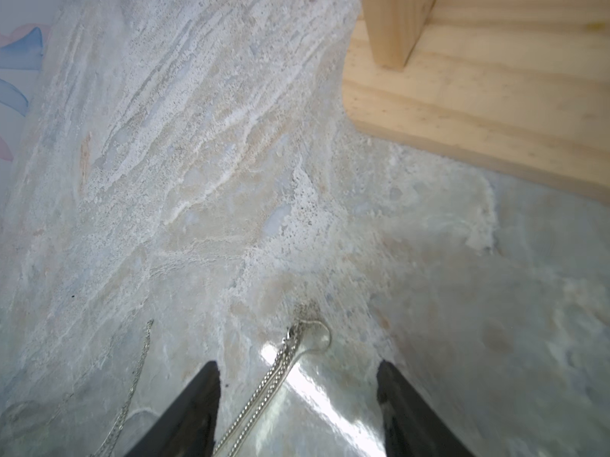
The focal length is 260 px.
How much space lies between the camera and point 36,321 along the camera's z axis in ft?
0.843

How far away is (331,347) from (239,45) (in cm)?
17.6

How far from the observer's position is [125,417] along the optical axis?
0.175m

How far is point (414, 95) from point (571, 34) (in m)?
0.044

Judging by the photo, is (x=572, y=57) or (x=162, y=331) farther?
(x=162, y=331)

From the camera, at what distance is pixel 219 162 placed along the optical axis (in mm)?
162

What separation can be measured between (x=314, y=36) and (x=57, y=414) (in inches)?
13.33

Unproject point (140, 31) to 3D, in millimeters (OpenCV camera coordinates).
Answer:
(-143, -160, 222)

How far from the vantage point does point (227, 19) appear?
17.2cm

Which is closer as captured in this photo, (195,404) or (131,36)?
(195,404)

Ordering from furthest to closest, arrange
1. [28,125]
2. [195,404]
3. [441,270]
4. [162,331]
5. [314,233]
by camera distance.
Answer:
[28,125]
[162,331]
[314,233]
[441,270]
[195,404]

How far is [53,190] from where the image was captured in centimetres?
27.0

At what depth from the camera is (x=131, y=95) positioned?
21.9 cm

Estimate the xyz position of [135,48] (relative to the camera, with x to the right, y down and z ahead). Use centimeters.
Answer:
(-14.9, -14.7, 22.3)

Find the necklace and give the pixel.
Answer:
[269, 380]

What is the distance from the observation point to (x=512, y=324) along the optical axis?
0.087m

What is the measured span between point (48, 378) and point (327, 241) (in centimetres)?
29.6

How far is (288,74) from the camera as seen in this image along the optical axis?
14.4 cm
